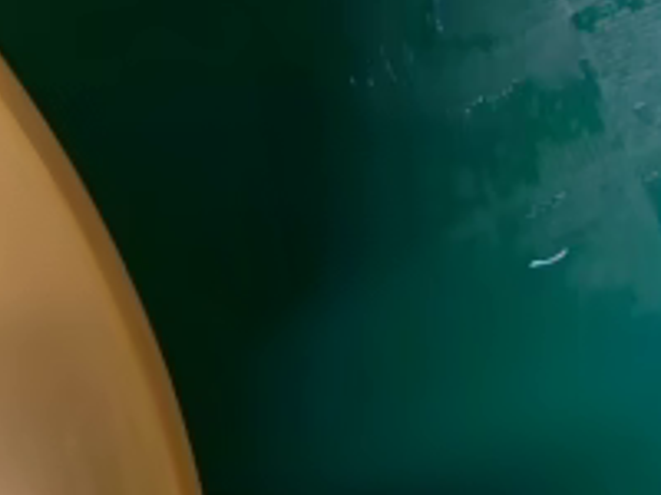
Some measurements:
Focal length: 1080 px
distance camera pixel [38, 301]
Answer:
About 8.8 cm.
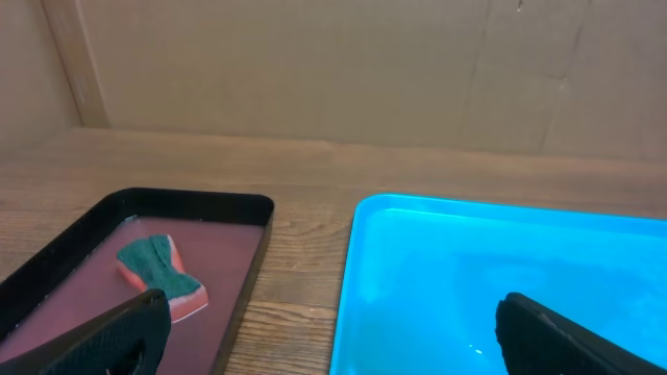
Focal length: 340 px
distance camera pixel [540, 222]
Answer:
About 41.4 cm.
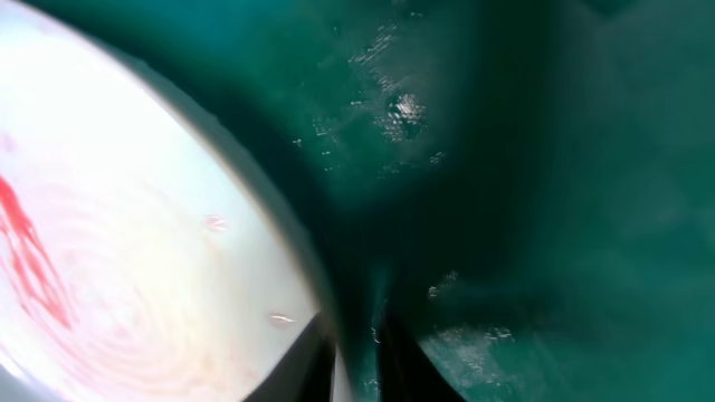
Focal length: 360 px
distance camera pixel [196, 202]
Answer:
About 10.3 cm.
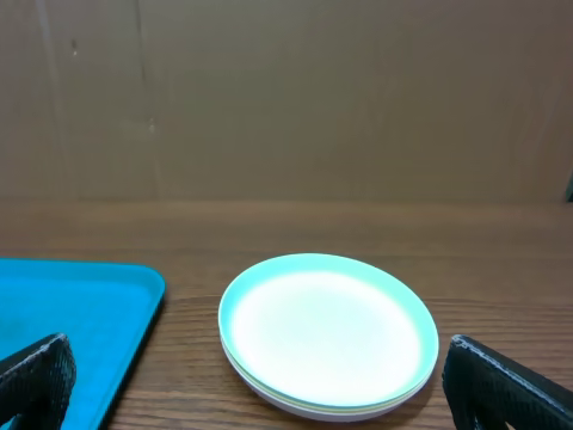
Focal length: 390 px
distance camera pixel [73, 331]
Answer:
About 34.9 cm.
